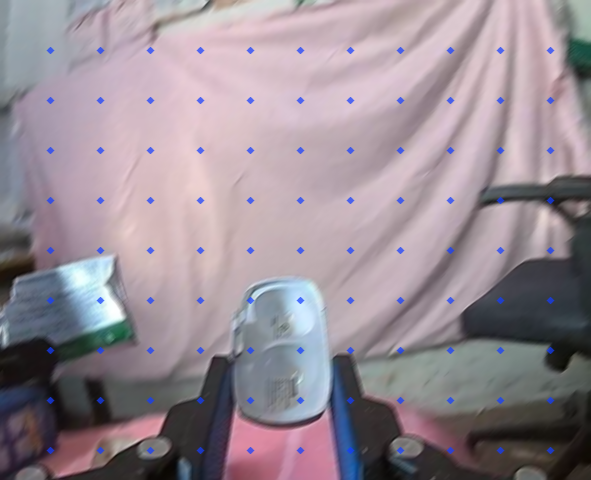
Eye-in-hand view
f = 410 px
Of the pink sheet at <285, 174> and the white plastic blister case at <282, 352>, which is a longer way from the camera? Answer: The farther one is the pink sheet.
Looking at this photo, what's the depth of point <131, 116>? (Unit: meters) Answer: I'd say 1.28 m.
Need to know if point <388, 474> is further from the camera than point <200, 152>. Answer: No
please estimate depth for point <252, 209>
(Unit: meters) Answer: It's roughly 1.23 m from the lens.
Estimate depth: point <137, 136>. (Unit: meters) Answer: 1.28 m, roughly.
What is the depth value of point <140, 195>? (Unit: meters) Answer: I'd say 1.29 m.
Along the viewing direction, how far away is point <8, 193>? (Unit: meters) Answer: I'd estimate 1.46 m.
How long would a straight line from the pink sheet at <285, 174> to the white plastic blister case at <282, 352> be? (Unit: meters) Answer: ~1.11 m
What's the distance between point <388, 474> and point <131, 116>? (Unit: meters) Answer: About 1.42 m.
